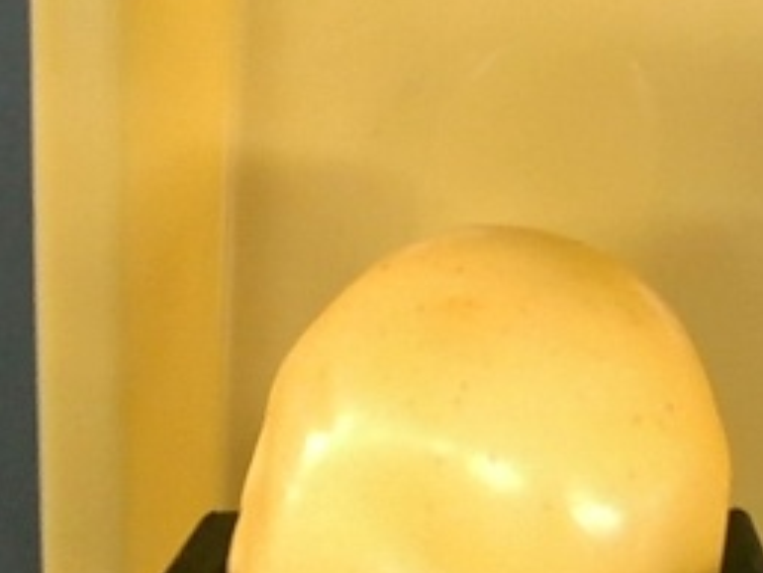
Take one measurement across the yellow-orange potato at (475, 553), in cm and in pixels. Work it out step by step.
Actual span ≈ 5.6 cm
Edge pixels: (230, 553), (722, 553)
Span in pixels = 722 − 230 = 492 px
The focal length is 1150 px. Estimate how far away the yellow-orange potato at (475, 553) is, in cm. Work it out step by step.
Distance = focal length × actual span ÷ span in pixels = 1150 × 5.6 ÷ 492 = 13.1 cm
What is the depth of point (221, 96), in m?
0.197
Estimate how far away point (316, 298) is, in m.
0.212
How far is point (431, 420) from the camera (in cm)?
12.3
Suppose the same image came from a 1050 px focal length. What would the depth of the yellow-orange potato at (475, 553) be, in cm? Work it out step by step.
Distance = focal length × actual span ÷ span in pixels = 1050 × 5.6 ÷ 492 = 12.0 cm
